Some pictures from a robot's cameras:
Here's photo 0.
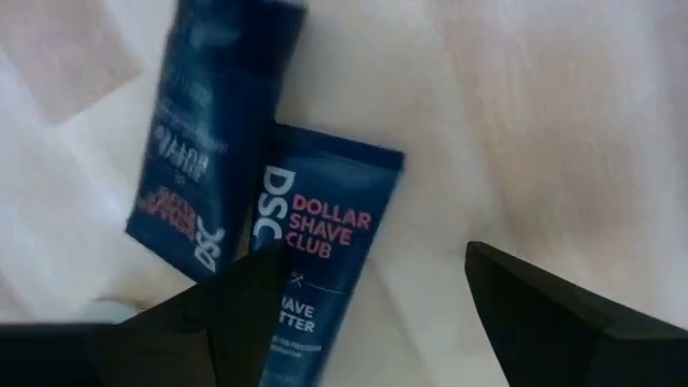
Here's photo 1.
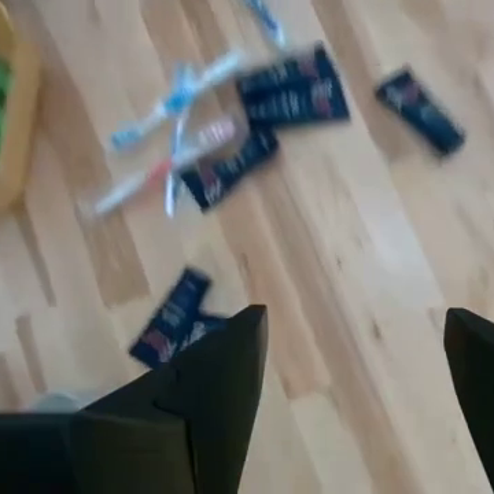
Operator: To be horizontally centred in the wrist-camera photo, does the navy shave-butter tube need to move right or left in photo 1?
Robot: left
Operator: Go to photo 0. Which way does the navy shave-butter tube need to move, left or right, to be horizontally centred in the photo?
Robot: right
